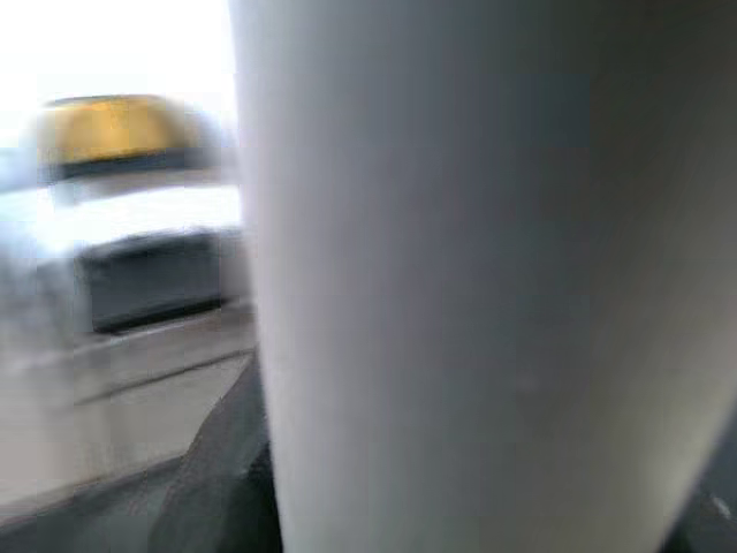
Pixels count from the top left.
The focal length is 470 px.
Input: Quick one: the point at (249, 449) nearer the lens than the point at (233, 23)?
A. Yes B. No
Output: B.
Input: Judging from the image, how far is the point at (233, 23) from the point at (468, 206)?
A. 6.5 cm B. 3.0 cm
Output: B.
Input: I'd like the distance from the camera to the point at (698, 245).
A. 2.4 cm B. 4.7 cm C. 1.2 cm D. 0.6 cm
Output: B.
